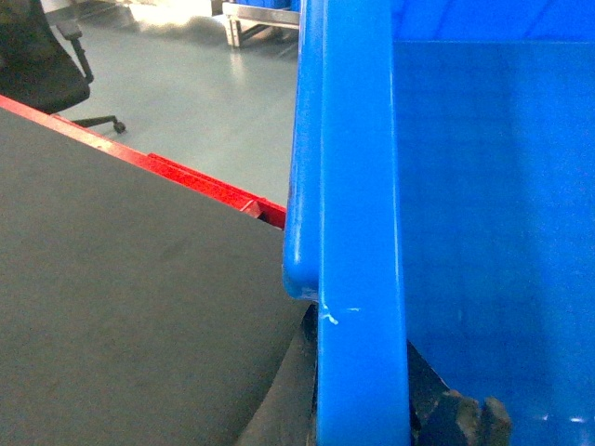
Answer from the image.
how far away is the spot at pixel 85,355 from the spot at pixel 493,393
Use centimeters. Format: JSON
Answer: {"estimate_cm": 35.7}
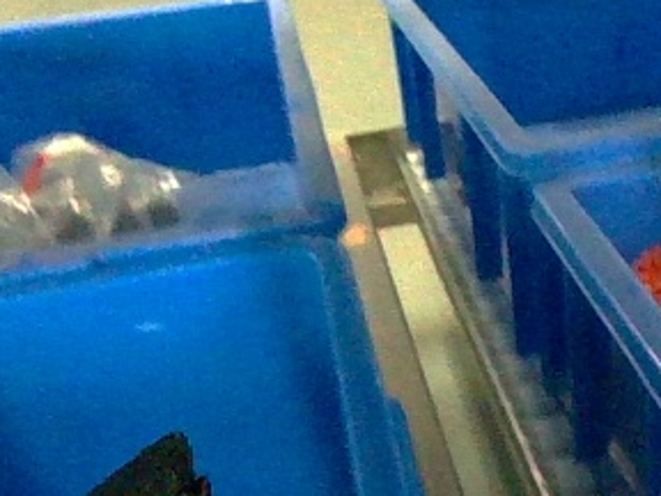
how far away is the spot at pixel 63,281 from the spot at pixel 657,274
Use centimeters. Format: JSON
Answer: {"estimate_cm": 28.0}
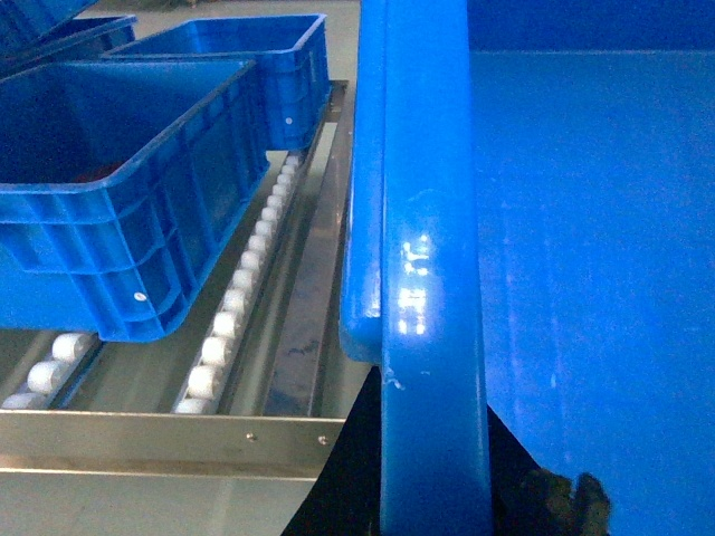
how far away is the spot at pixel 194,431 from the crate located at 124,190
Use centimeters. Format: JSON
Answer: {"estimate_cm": 20.1}
